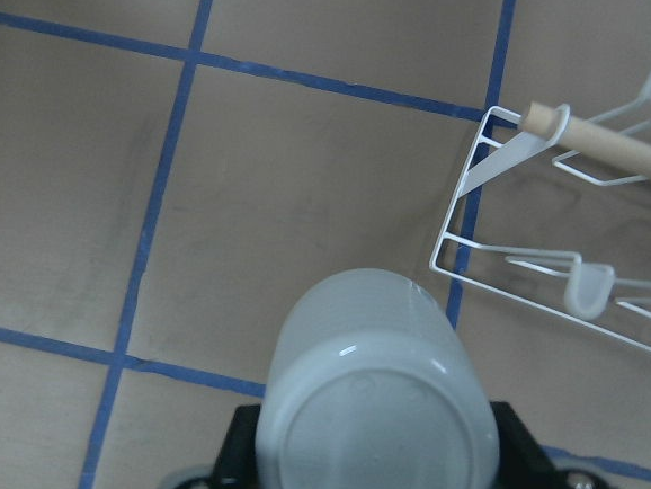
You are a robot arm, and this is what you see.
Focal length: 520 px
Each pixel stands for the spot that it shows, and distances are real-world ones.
The distance from the point at (513, 312) to the point at (142, 160) is 30.6cm.
From the lens, the point at (638, 327) is about 39.3cm away.
The real-world distance between the point at (527, 121) and the point at (574, 434) is approximately 27.1cm.
Of the point at (27, 317) and the point at (527, 121), the camera is farther from the point at (27, 317).
The distance from the point at (285, 147) to the point at (638, 327) is 30.1cm.
The point at (285, 147) has a depth from the camera of 40.6cm.
